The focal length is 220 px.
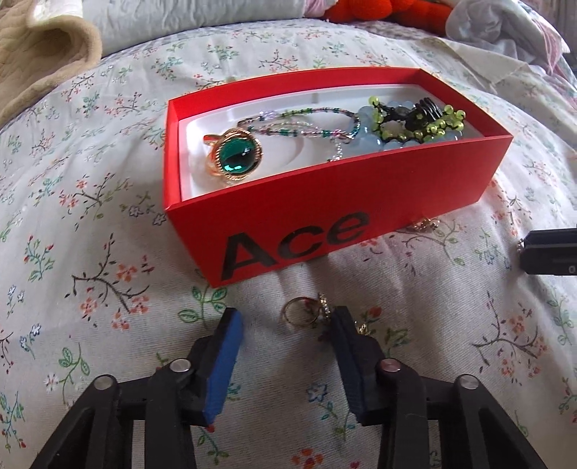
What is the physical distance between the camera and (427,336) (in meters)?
0.10

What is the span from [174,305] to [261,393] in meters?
0.06

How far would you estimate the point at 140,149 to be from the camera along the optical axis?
0.18 meters

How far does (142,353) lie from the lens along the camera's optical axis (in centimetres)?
10.1

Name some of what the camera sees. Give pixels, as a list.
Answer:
- green-stone ring (236, 160)
- small gold earring (362, 328)
- beaded necklace (307, 124)

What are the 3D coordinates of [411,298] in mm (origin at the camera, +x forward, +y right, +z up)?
(112, 57, -26)

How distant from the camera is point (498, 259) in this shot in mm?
123

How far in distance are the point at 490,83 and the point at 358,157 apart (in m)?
0.50

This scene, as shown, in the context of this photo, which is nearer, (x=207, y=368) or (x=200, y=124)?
(x=207, y=368)

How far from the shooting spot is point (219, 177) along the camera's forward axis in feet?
0.35

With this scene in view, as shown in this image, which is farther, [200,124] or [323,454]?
[200,124]

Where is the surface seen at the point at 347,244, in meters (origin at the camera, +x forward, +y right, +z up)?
(0.131, 0.029, -0.001)

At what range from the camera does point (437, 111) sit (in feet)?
0.39

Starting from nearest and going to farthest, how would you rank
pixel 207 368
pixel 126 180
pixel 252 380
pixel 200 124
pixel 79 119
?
pixel 207 368 < pixel 252 380 < pixel 200 124 < pixel 126 180 < pixel 79 119

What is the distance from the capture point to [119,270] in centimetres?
12.2

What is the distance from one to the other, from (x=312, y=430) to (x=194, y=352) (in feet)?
0.18

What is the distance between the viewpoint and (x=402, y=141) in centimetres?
11.8

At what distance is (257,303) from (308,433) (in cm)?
6.3
